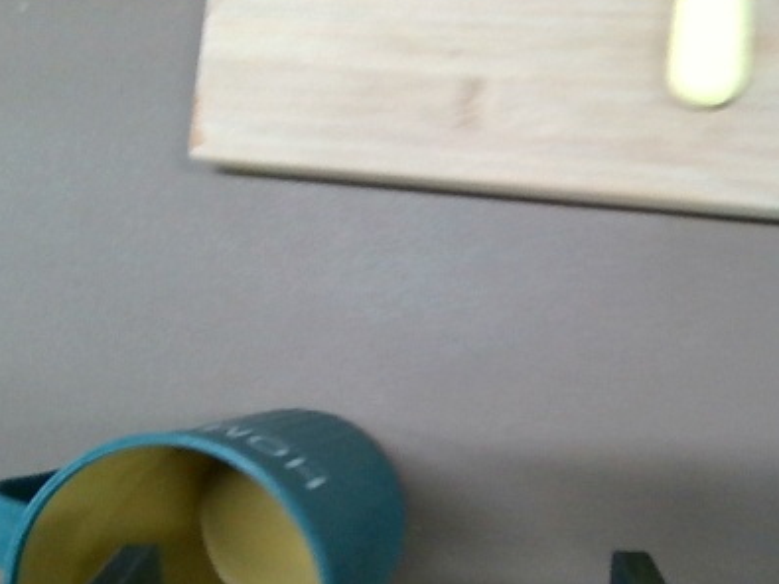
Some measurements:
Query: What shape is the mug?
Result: Cylindrical, with a round opening
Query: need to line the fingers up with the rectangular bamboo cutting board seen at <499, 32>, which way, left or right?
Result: right
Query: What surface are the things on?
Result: A plain grey surface
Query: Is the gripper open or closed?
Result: Open
